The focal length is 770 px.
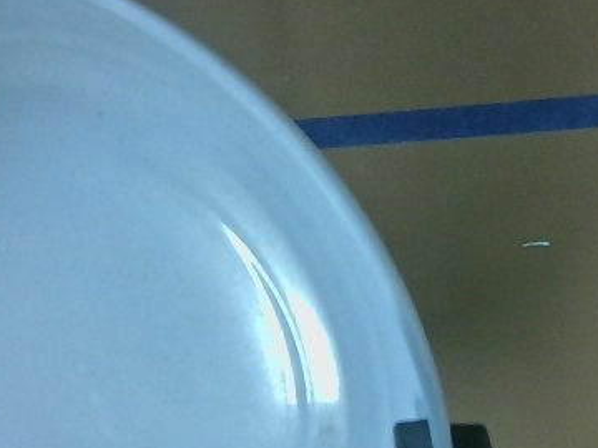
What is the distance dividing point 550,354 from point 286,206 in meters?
0.120

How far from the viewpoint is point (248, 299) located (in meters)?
0.182

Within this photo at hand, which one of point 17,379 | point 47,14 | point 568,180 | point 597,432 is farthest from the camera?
point 597,432

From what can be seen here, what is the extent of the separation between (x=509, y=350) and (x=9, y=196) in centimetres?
15.7

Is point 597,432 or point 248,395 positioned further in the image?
point 597,432

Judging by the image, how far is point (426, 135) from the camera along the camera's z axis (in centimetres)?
23.2

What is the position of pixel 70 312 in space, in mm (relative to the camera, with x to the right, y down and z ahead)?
(-54, 21, 192)

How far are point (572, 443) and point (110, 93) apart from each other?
18.7 cm

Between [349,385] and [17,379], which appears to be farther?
[17,379]

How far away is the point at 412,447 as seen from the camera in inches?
5.72

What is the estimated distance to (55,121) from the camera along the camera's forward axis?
7.28 inches

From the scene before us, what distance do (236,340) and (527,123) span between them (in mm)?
108

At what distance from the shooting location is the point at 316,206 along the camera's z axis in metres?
0.173

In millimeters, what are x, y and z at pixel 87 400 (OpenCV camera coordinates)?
(-51, 43, 197)

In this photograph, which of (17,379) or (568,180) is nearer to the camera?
(17,379)

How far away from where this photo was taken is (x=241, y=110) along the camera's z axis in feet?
0.578

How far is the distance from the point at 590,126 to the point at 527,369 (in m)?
0.084

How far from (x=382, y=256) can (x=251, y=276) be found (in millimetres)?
34

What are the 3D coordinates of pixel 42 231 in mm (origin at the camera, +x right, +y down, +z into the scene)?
(-60, 2, 190)

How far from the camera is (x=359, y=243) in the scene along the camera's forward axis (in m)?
0.168

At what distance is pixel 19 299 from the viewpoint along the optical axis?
7.68 inches

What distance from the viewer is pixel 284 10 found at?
0.229 meters

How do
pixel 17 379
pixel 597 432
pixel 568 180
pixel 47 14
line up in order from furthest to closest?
pixel 597 432 > pixel 568 180 > pixel 17 379 > pixel 47 14
